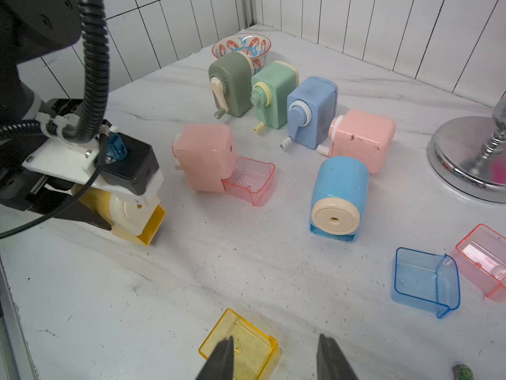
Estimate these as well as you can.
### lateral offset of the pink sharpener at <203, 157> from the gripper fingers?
Left 9.2 centimeters

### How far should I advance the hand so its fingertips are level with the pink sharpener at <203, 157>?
24.6 centimeters

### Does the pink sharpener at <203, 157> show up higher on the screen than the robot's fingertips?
Yes

